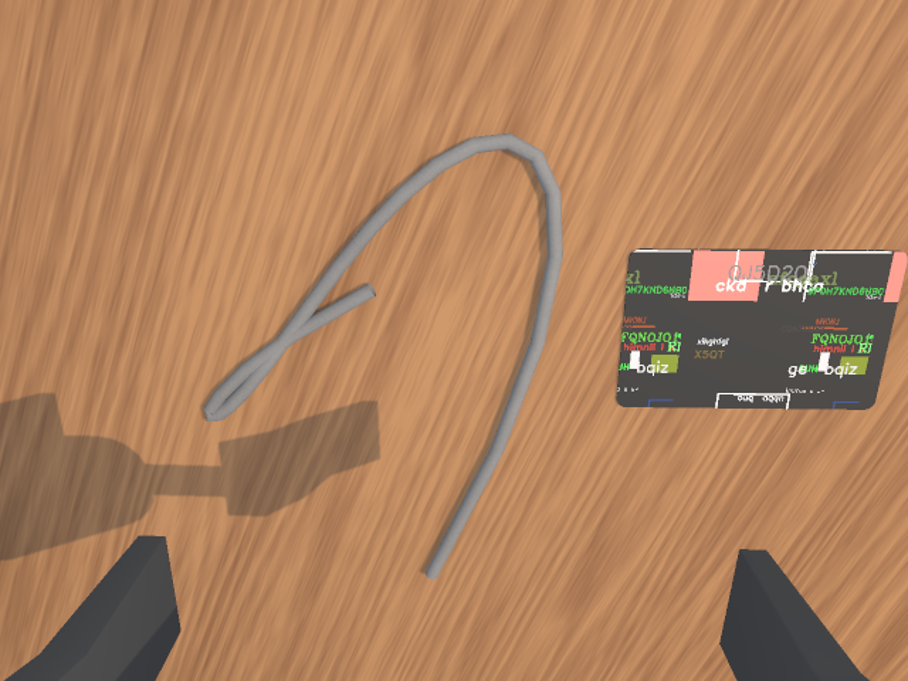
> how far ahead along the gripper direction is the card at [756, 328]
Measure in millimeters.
109 mm
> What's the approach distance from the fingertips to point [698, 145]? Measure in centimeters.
11.2 cm
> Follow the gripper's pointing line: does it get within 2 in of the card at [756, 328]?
no
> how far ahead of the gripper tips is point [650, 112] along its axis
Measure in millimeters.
113 mm
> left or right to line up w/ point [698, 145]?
right
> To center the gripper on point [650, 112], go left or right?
right
